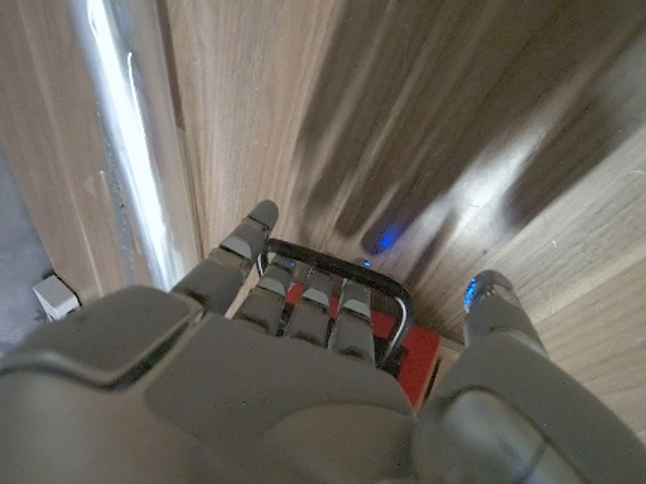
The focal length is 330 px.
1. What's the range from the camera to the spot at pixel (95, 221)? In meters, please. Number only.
0.449
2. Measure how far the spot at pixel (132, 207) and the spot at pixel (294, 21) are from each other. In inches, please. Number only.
7.7
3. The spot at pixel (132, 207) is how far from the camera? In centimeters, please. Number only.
27.9
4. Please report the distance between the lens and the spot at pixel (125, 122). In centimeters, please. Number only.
22.6
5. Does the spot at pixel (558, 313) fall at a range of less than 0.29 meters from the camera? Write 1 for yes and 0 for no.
1
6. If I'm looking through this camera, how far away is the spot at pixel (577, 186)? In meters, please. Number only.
0.140
